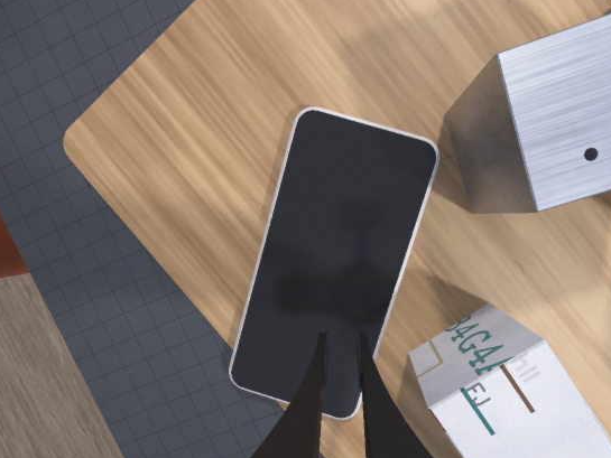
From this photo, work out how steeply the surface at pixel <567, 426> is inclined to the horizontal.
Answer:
0 deg
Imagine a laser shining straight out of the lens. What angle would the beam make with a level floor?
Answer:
81 deg
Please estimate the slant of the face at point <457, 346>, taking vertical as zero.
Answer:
0 deg
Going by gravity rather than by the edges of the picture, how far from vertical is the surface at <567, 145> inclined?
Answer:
90 deg
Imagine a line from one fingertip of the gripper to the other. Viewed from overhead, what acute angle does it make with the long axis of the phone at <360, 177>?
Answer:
74 deg
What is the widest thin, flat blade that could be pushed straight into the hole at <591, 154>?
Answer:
0.4 centimeters
